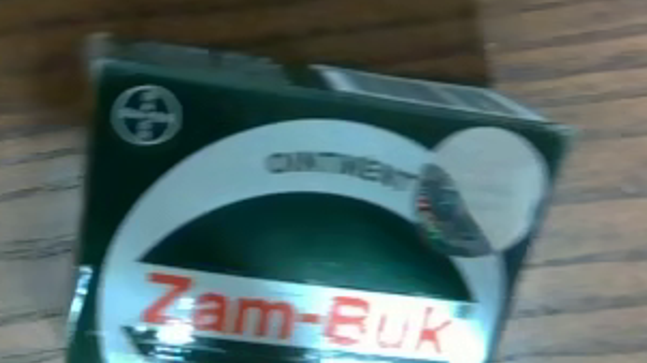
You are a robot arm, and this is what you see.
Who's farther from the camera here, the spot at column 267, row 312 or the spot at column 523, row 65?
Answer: the spot at column 523, row 65
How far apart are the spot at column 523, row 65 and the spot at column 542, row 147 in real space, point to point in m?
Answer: around 0.027 m
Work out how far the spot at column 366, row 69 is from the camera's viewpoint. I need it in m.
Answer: around 0.111 m
